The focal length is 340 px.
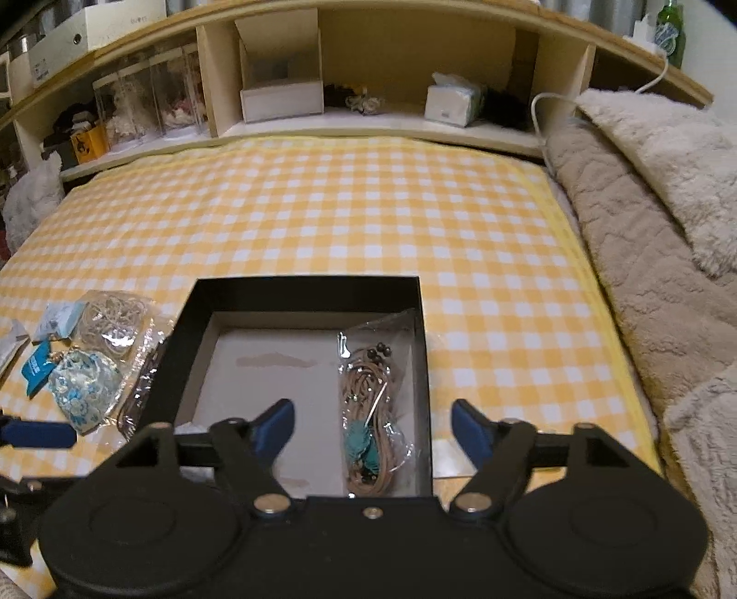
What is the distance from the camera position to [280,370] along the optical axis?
29.6cm

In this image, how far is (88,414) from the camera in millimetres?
234

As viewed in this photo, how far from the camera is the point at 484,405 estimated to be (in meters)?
0.278

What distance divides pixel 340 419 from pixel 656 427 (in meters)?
0.316

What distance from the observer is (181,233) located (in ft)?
1.354

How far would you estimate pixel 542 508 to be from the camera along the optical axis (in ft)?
0.164

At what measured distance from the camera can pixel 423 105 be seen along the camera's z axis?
0.674 meters

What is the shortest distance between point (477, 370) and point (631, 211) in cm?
31.0

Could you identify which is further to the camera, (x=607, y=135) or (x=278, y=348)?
(x=607, y=135)

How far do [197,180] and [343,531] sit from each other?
0.603 meters

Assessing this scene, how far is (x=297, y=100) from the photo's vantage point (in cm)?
59.2

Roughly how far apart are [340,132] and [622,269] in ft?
1.715

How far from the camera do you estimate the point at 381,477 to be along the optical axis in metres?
0.218

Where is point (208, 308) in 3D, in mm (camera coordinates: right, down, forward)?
(-158, -11, 296)

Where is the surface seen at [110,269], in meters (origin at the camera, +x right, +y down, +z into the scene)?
(-0.371, -0.070, 0.370)

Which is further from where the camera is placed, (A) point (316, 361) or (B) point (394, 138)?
(B) point (394, 138)

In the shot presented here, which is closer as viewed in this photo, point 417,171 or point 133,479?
point 133,479
